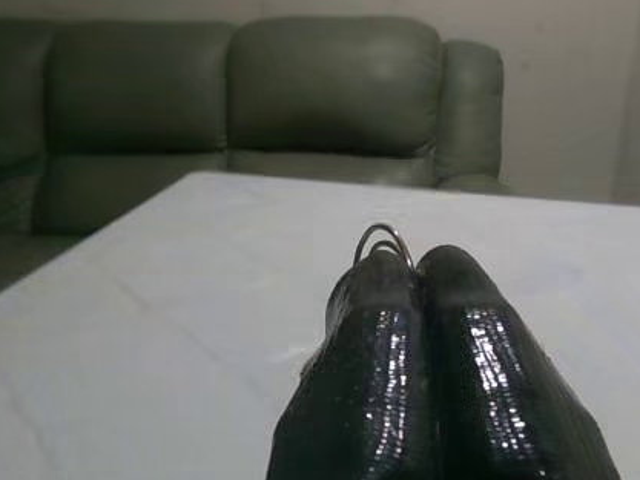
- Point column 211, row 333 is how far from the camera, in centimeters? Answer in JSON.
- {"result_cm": 43.3}
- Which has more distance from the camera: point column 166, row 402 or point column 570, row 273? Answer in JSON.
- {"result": "point column 570, row 273"}
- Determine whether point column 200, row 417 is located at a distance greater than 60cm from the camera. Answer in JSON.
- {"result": false}
